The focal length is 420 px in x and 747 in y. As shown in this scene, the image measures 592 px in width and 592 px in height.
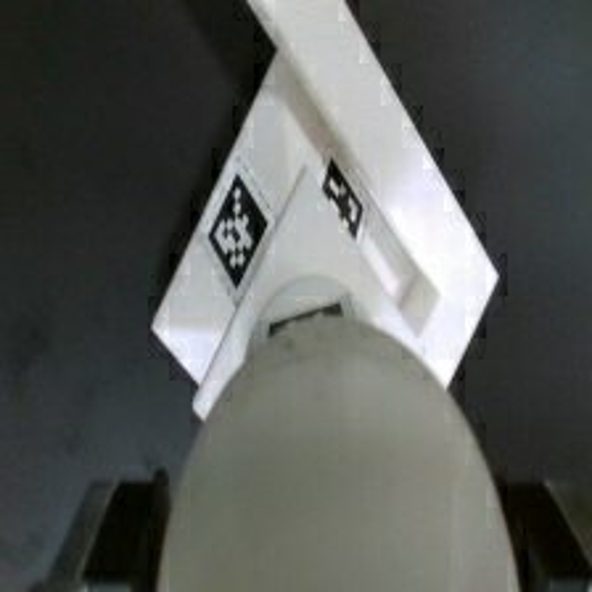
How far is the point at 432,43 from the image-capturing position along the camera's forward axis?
0.193 meters

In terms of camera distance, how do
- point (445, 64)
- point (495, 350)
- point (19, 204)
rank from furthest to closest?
point (495, 350) → point (445, 64) → point (19, 204)

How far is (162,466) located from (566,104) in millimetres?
223

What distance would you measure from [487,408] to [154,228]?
0.179 metres

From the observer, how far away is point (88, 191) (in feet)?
0.579

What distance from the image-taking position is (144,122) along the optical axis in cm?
17.6

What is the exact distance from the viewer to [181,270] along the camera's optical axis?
0.177 m

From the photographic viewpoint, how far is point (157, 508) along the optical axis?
0.298 feet

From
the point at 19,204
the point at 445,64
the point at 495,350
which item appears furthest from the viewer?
the point at 495,350

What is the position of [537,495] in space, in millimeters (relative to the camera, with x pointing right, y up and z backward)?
(50, -24, -88)

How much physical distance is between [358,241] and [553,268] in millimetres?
116

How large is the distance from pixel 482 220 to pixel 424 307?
0.053 metres

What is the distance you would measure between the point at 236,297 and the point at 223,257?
0.012 meters

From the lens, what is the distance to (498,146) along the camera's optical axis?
20.6 centimetres

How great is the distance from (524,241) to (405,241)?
3.29 inches

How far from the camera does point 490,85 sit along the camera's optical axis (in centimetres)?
20.1

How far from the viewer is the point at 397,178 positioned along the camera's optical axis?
168 millimetres

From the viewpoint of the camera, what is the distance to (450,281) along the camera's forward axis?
180mm

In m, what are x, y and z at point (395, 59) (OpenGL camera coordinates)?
(0.043, 0.060, -0.191)

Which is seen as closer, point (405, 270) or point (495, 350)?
point (405, 270)

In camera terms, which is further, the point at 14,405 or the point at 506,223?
the point at 506,223

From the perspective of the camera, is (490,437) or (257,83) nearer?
(257,83)

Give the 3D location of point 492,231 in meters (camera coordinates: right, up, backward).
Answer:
(0.098, 0.017, -0.212)
